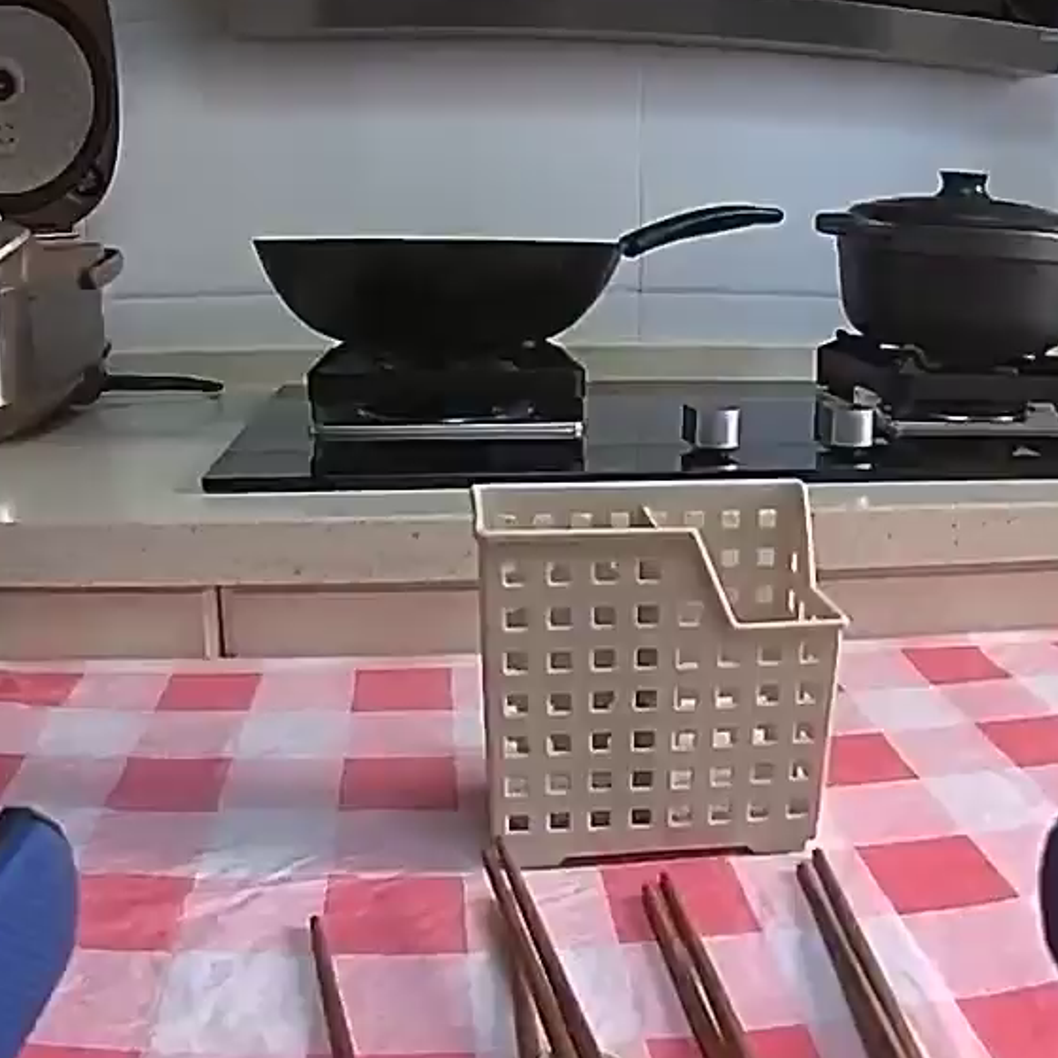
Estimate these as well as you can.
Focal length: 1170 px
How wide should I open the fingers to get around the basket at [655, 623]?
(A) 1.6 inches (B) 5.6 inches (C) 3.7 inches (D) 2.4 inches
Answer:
B
